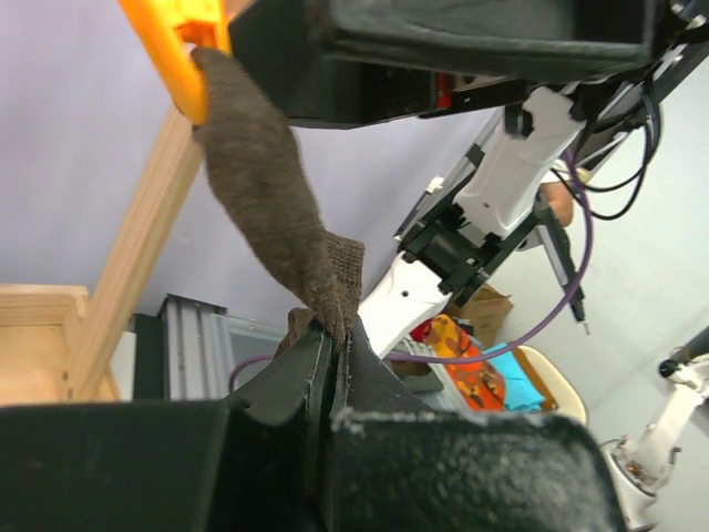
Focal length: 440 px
the spot at pixel (149,237) vs the spot at pixel (545,195) closest	the spot at pixel (149,237)
the spot at pixel (609,345) distance from viewpoint	1.99 meters
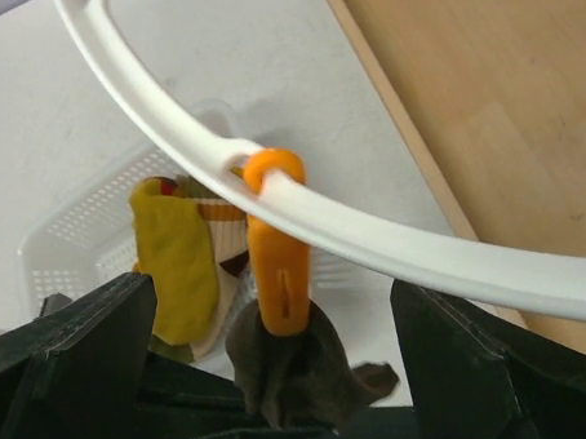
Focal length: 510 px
the spot at pixel (313,145) vs the spot at pixel (23,94) closest	the spot at pixel (313,145)
the spot at pixel (334,25) distance from viewpoint	0.62 meters
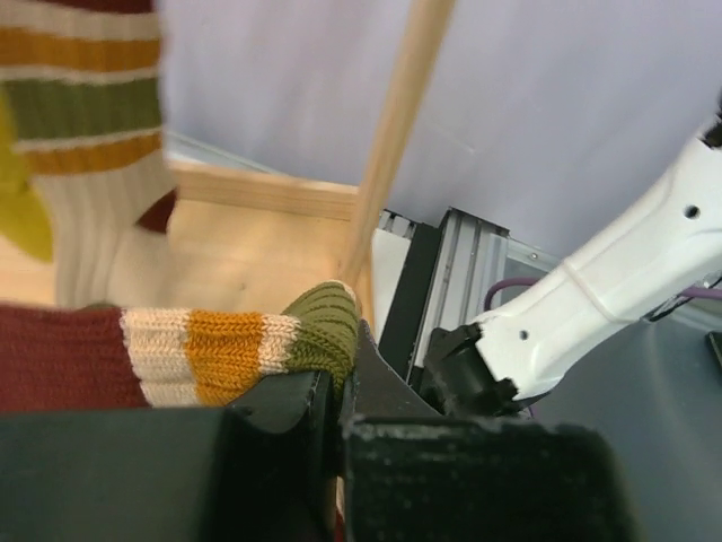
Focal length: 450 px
the spot at pixel (693,206) vs the spot at pixel (660,99) closest	the spot at pixel (693,206)
the spot at pixel (202,387) distance from viewpoint	0.09 meters
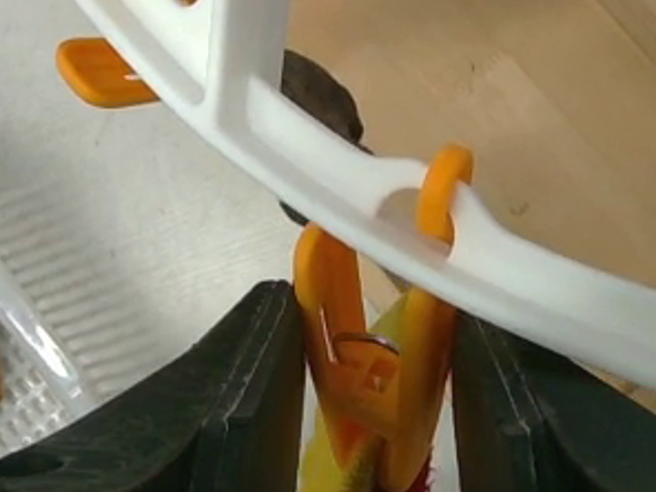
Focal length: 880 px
the spot at pixel (222,453) vs the spot at pixel (346,58) closest	the spot at pixel (222,453)
the spot at pixel (457,213) distance from viewpoint	0.11 meters
